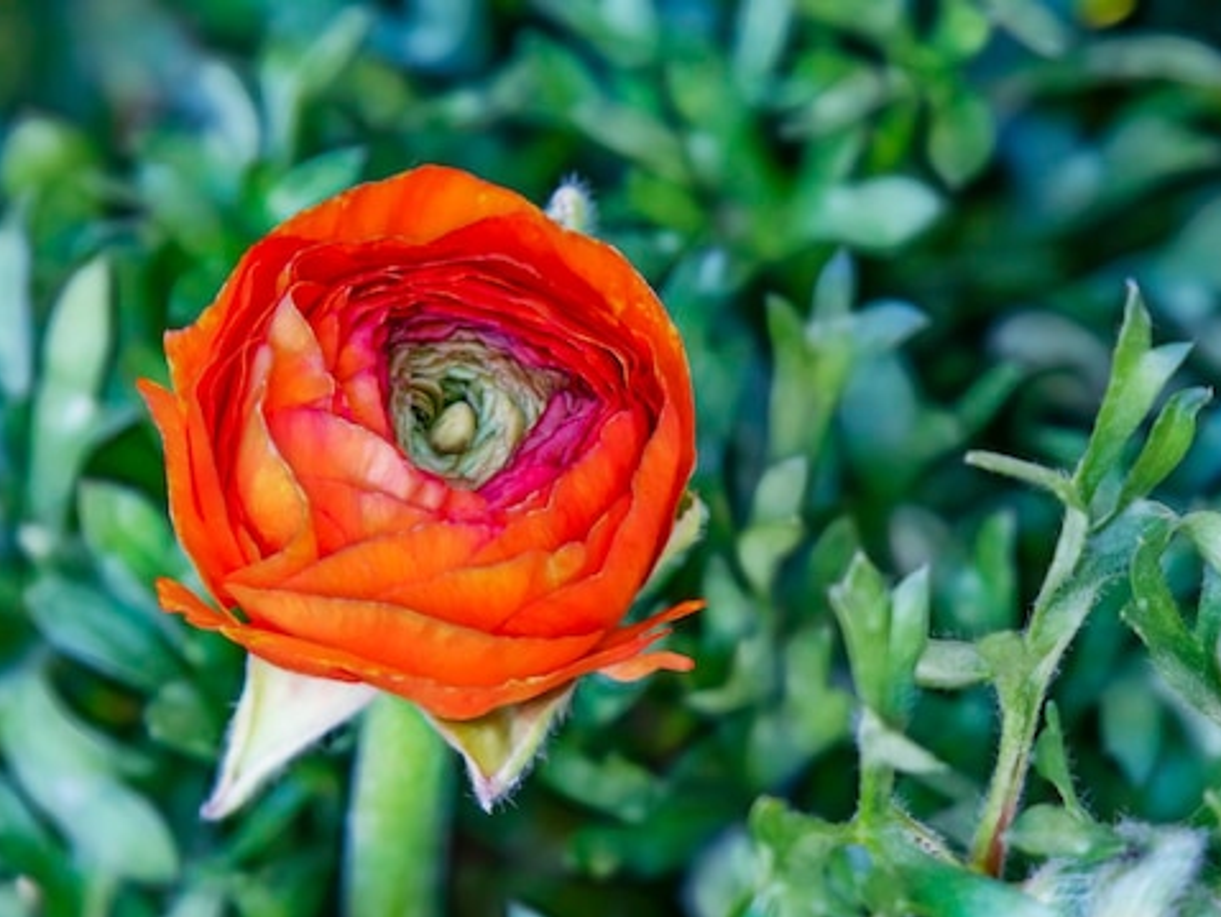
[request] Give me the depth of the ranunculus bloom. (in inches)
[reply] 13 in
[request] So how far away from us is the green flower core in this picture, in inches?
[reply] 13 in
[request] Check whether the width of the ranunculus bloom is under 4 in. Return a boolean.
[reply] true
[request] How far off is the ranunculus bloom at x=425, y=463 from the orange petal at x=409, y=639, in inches?
[reply] 1 in
[request] What's the camera depth reading for the leaf at x=70, y=392, in inches?
[reply] 16 in
[request] Which one is closer up, the green stem at x=397, y=836 or the orange petal at x=409, y=639?
[reply] the orange petal
[request] In this image, is the green flower core narrower than 1.4 in? Return a boolean.
[reply] true
